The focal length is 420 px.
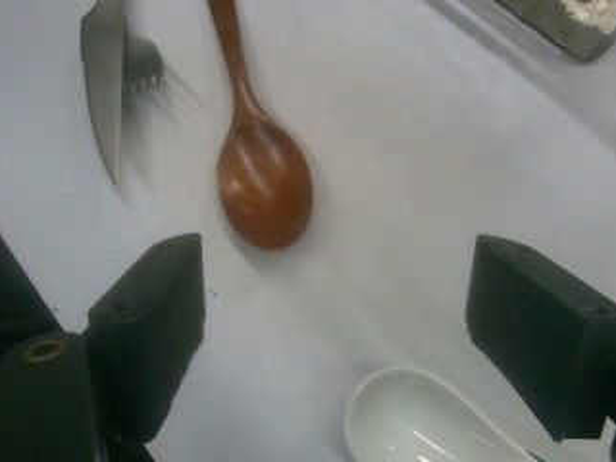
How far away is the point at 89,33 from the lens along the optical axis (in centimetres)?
20.6

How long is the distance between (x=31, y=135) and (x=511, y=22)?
0.823 feet

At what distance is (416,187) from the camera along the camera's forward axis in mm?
194

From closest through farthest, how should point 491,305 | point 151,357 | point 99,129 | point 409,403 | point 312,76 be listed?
point 151,357, point 491,305, point 409,403, point 99,129, point 312,76

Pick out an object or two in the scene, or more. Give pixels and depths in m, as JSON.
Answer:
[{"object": "brown wooden spoon", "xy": [260, 178], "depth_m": 0.178}, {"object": "steel knife", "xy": [104, 87], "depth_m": 0.196}, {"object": "white ceramic spoon", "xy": [420, 424], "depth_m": 0.167}]

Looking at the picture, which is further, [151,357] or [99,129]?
[99,129]

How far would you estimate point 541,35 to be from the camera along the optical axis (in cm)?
20.9

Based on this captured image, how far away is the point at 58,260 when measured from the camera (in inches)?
7.52

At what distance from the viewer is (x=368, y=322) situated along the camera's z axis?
17.9cm

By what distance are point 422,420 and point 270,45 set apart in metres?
0.19

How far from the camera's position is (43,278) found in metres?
0.19

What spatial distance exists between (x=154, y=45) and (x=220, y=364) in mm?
168

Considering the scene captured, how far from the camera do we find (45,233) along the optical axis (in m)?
0.20

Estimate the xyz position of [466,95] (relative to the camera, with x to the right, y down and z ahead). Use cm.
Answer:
(7.7, -6.6, 20.5)

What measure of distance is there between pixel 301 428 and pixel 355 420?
0.072 ft

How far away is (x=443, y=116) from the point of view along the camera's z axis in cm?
20.2

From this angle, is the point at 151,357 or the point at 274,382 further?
the point at 274,382

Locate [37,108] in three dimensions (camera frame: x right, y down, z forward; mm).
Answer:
(-141, -64, 213)
